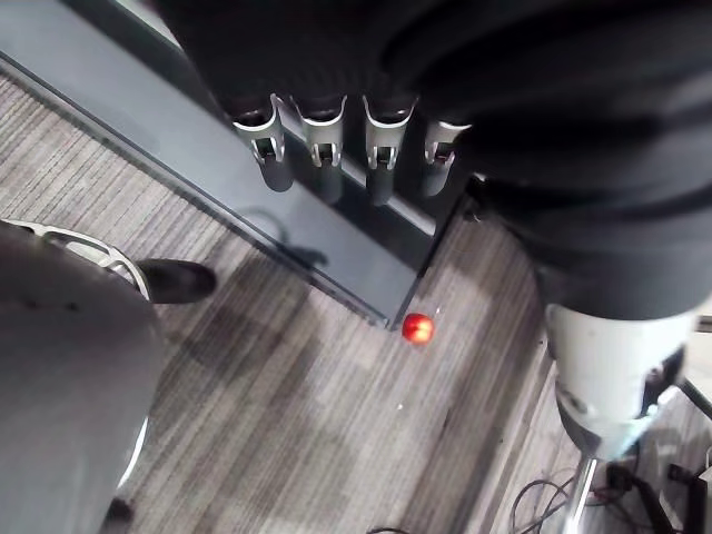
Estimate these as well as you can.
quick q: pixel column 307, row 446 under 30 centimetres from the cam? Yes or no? No
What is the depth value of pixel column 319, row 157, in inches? Maybe 5.9 inches.
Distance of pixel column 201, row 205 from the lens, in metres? About 0.558 metres from the camera.
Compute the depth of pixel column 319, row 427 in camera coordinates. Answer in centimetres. Somewhere near 61.8 centimetres.
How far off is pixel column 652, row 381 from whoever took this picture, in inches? That's 4.2 inches.
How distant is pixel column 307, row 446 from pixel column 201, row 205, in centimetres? ~45.8 centimetres
